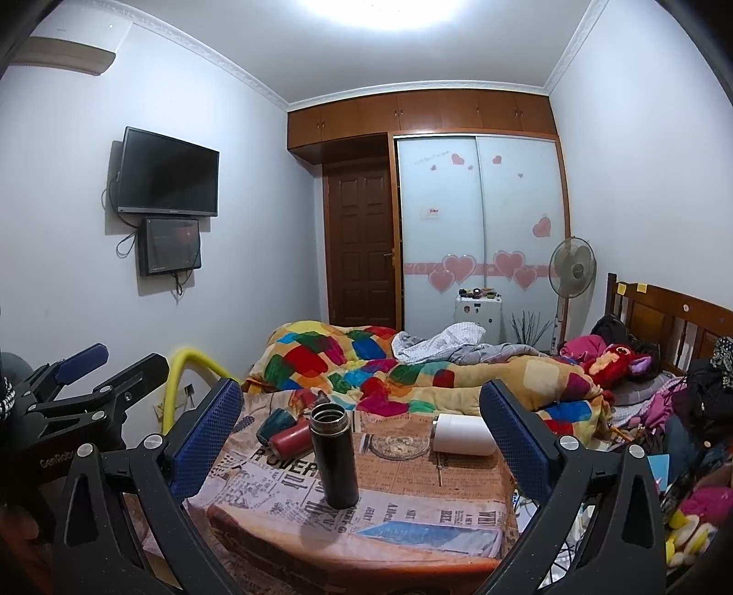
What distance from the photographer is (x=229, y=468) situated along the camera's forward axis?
50.2 centimetres

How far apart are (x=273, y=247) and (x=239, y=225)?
1.672ft

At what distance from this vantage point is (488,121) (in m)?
1.911

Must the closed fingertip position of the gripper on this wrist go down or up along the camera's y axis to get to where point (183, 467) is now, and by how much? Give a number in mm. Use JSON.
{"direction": "down", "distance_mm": 28}

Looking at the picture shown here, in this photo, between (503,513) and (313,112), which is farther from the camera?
(313,112)

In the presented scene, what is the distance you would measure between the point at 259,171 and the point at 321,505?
2.342 meters

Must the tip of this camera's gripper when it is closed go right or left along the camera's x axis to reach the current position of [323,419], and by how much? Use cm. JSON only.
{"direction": "left", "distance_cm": 5.0}

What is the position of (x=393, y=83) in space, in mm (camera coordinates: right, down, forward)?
(338, -2023, 2026)

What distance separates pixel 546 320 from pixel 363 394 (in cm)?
194.8

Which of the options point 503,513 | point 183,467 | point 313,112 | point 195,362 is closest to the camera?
point 183,467

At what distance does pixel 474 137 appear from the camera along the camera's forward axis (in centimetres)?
200.6

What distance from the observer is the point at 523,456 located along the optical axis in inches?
3.42

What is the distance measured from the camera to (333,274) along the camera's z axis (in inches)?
129.17

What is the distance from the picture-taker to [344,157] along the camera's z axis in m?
2.836

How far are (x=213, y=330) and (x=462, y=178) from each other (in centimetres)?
225.3

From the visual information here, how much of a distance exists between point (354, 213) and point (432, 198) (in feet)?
3.543

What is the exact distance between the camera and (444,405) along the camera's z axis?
0.856m

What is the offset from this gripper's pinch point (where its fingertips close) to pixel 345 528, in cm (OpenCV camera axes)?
(-2.0, 33.9, 23.3)

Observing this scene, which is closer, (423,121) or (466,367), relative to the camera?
(466,367)

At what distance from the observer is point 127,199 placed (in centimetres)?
92.5

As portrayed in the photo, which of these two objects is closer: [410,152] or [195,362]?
[195,362]

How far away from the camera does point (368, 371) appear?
1.139 metres

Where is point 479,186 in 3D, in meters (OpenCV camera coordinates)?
(1.032, -0.981, 2.094)

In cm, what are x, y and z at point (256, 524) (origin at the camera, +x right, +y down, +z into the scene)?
(-17.5, 38.8, 36.0)

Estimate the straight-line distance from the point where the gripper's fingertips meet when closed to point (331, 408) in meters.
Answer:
0.300

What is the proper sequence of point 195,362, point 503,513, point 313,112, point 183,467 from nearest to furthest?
1. point 183,467
2. point 503,513
3. point 195,362
4. point 313,112

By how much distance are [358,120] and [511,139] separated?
1.392 m
